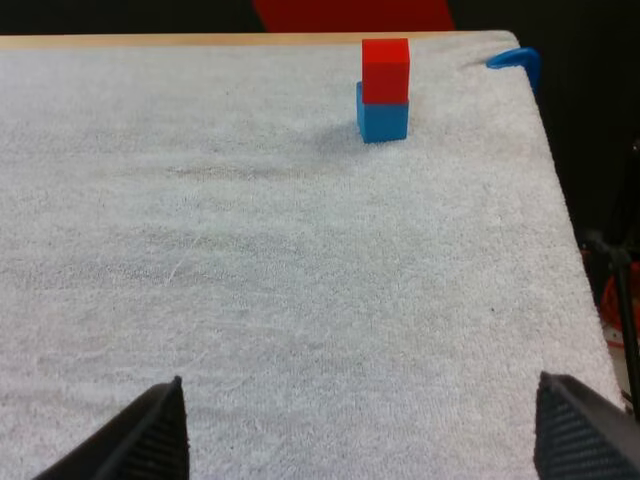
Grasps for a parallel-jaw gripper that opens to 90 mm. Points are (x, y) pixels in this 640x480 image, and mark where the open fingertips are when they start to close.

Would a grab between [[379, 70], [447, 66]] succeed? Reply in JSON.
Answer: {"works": false, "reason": "finger_hits_object"}

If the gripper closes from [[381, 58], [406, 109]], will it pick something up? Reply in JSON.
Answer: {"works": true}

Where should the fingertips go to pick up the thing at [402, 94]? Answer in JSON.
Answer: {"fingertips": [[349, 85], [420, 81]]}

